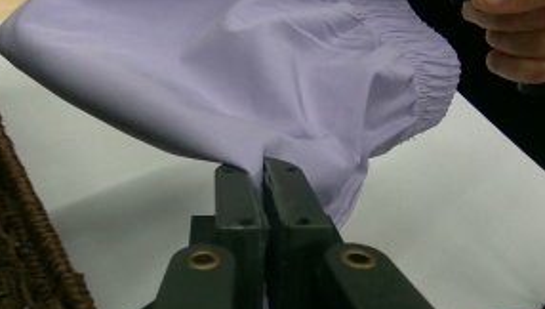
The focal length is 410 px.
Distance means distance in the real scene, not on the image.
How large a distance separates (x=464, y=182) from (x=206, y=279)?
0.513 metres

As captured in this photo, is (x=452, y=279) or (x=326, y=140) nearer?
(x=326, y=140)

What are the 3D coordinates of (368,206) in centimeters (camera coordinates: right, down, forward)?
(9.4, 5.3, 42.7)

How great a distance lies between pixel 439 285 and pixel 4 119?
0.414 meters

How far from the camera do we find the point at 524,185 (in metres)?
0.570

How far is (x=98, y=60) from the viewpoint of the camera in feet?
0.422

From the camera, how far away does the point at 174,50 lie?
0.520 ft

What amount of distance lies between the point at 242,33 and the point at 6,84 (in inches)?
10.94

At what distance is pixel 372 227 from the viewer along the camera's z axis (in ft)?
1.355

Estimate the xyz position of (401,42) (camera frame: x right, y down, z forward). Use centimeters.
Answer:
(5.8, -5.1, 20.0)

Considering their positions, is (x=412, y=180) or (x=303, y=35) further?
(x=412, y=180)

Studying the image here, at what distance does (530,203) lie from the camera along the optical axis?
552 millimetres

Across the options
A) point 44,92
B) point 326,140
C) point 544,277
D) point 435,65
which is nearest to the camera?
point 326,140

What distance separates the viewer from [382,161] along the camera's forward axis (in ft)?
1.582

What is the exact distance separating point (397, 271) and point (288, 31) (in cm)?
12.5

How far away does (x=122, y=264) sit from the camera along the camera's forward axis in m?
0.287

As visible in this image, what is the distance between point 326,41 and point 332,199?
7.1 cm

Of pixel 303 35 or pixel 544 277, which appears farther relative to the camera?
pixel 544 277

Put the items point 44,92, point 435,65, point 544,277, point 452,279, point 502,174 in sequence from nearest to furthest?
point 435,65 < point 44,92 < point 452,279 < point 544,277 < point 502,174

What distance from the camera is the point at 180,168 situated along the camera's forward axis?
359 mm

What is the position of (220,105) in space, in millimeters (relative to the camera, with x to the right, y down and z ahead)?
(-19, -18, 149)

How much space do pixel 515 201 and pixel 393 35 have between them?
16.89 inches

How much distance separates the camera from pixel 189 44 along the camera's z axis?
0.162 m
